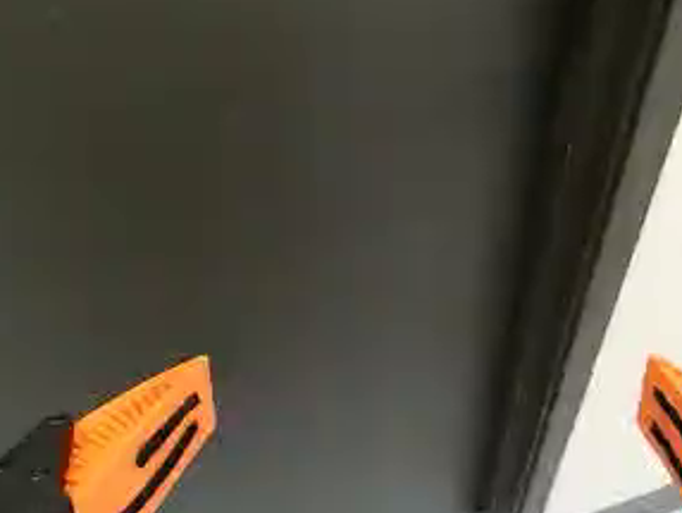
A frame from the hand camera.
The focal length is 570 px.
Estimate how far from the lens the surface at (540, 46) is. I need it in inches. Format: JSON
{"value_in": 15.9}

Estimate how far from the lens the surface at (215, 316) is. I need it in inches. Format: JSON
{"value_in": 18.9}

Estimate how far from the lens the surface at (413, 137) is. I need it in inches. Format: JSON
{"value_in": 16.8}

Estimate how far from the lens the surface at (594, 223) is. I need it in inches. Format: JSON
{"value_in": 17.3}

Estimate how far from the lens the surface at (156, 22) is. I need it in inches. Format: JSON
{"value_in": 13.4}

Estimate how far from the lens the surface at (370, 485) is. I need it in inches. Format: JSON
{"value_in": 28.0}

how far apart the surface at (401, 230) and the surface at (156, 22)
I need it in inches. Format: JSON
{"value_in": 9.3}

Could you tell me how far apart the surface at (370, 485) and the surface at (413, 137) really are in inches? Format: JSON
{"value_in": 18.5}

